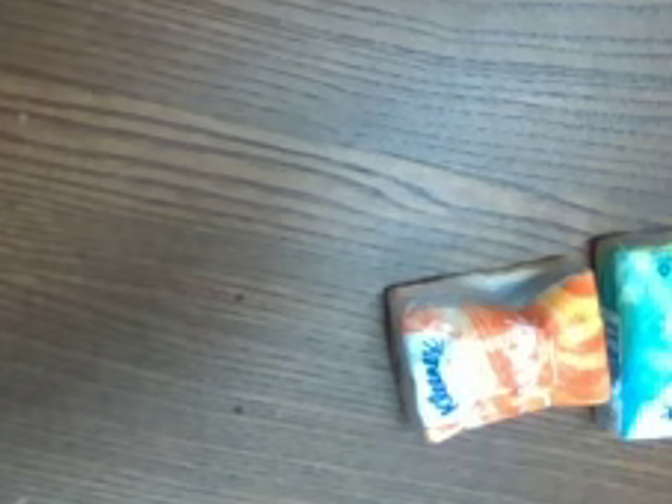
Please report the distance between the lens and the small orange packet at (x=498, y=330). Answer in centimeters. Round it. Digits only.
34
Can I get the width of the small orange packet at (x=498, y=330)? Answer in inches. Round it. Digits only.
3
